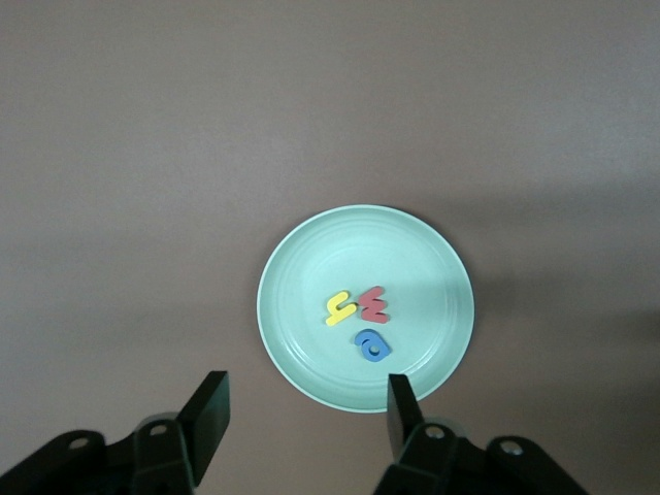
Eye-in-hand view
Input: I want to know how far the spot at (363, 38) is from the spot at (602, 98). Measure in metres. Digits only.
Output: 0.216
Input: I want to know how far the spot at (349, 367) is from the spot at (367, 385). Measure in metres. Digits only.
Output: 0.025
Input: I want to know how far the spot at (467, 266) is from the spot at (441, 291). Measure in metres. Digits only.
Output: 0.034
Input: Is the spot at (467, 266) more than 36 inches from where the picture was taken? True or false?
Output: False
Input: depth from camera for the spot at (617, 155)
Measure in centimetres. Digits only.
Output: 35.0
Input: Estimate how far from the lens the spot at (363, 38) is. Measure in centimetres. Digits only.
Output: 35.7
